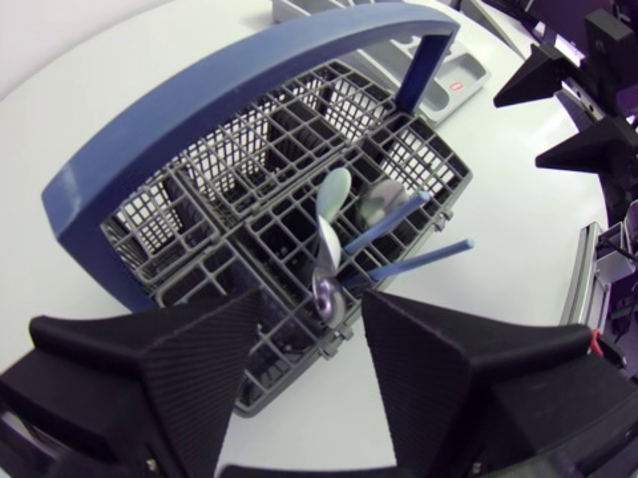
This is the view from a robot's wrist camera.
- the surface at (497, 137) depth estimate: 41.9 cm
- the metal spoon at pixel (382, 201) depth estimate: 14.8 cm
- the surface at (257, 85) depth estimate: 6.4 cm
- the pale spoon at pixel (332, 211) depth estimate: 13.9 cm
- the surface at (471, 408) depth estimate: 4.2 cm
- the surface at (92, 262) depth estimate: 6.3 cm
